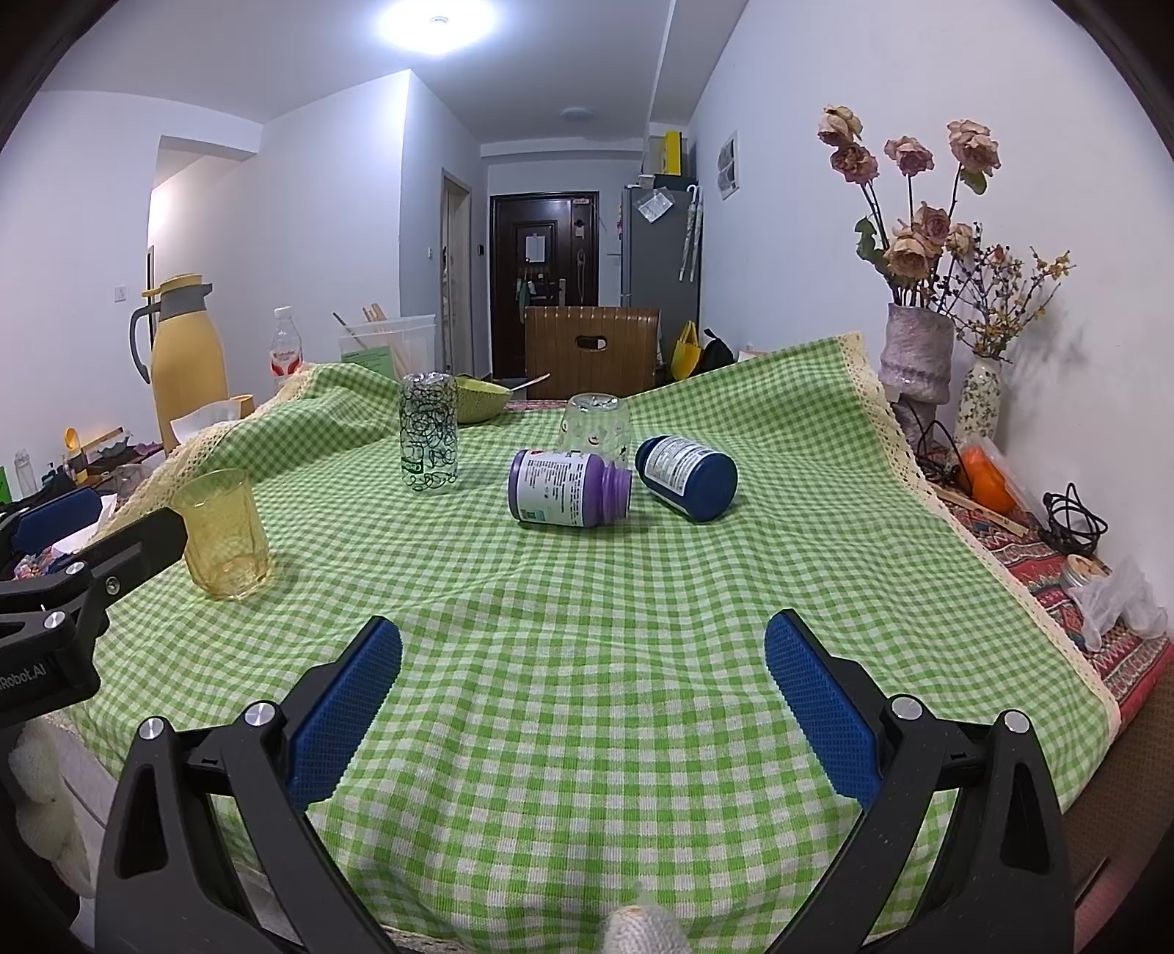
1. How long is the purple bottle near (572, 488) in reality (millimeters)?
~99 mm
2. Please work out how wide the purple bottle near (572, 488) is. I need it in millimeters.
~62 mm
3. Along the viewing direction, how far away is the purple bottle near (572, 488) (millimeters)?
~359 mm
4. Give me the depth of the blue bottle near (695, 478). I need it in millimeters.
~376 mm
